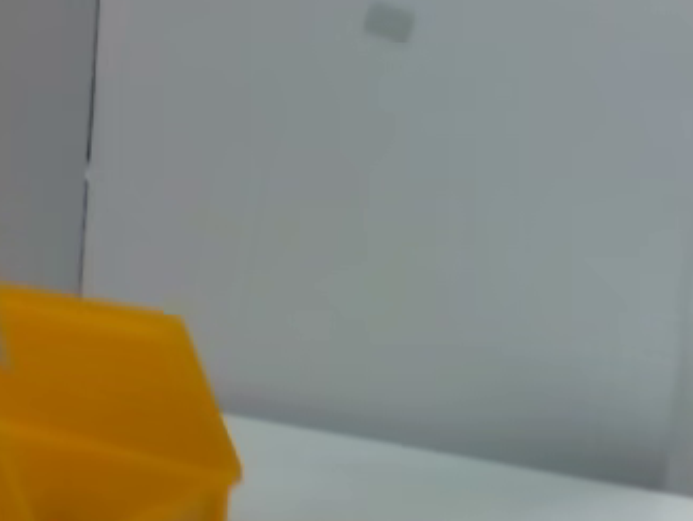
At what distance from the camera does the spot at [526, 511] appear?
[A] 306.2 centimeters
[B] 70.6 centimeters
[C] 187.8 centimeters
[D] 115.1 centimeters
B
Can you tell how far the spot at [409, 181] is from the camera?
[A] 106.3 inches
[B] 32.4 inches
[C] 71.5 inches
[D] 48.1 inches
B
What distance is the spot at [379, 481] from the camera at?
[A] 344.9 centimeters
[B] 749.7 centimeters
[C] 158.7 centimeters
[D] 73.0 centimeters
D
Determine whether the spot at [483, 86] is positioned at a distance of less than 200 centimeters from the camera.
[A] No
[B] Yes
B
